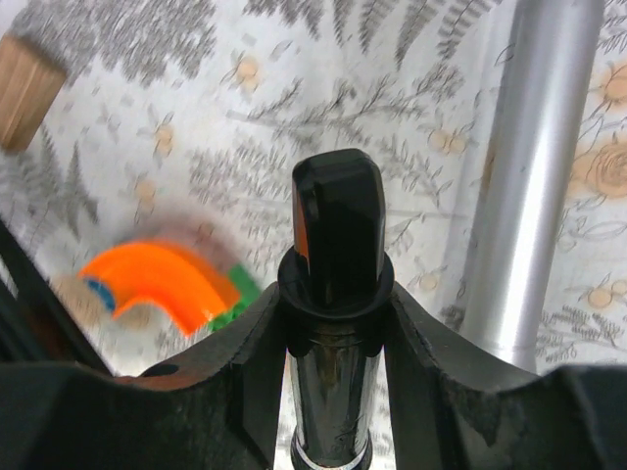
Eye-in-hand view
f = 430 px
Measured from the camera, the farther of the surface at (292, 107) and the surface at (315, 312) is the surface at (292, 107).
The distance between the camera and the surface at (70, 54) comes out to 24.3 centimetres.
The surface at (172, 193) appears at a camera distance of 25.2 centimetres.
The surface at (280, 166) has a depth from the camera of 23.3 centimetres.
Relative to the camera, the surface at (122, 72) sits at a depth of 23.9 centimetres.
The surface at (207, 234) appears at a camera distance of 25.4 centimetres.
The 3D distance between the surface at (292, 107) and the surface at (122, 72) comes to 9.8 centimetres.
